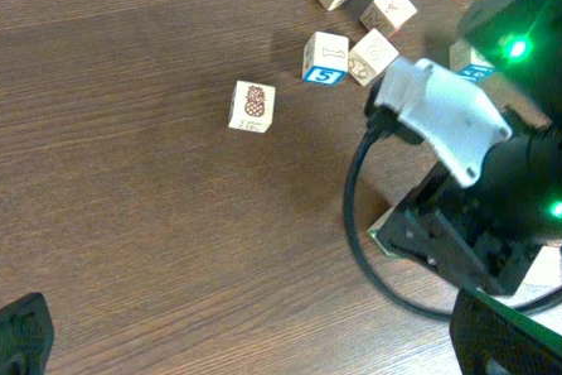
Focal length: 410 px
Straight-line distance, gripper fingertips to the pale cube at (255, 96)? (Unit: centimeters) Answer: about 23.5 centimeters
